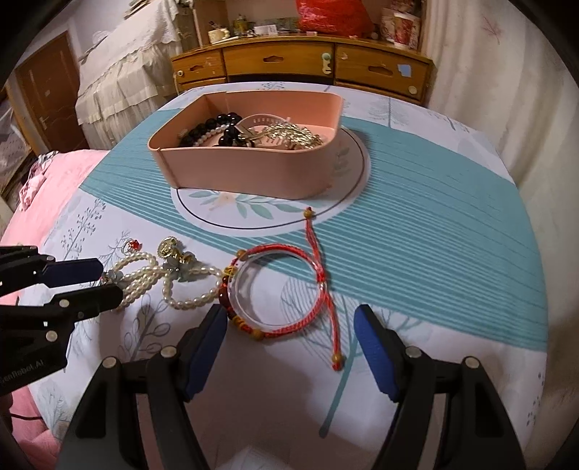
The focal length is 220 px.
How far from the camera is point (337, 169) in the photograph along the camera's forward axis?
0.628 feet

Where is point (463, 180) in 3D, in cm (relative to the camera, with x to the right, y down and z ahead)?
(19.3, -7.7, 18.4)

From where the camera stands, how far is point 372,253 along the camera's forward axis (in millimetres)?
146

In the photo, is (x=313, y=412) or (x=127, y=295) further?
(x=127, y=295)

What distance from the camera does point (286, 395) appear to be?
0.103m

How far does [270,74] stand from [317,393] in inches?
40.15

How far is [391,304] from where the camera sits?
0.414ft

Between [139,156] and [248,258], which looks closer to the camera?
[248,258]

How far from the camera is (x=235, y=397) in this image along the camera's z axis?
103 mm

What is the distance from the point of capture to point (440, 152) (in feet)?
0.685

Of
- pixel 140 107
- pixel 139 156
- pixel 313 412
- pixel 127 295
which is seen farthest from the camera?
pixel 140 107

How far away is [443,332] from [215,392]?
5.80 inches

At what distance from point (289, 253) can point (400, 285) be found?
7.8 centimetres

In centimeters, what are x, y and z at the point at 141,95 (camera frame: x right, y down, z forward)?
(-86.4, -88.9, 82.7)

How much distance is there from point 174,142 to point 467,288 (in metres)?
0.311

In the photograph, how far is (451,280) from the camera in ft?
0.425

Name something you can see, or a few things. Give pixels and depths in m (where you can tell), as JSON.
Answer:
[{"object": "red cord bracelet", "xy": [275, 293]}, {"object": "round table", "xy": [434, 224], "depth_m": 0.155}, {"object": "pink tray", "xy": [253, 173], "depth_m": 0.158}, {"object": "wooden dresser", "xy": [307, 65], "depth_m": 0.632}, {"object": "pearl necklace", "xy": [152, 278]}]

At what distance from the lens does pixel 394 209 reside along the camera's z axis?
0.165 metres
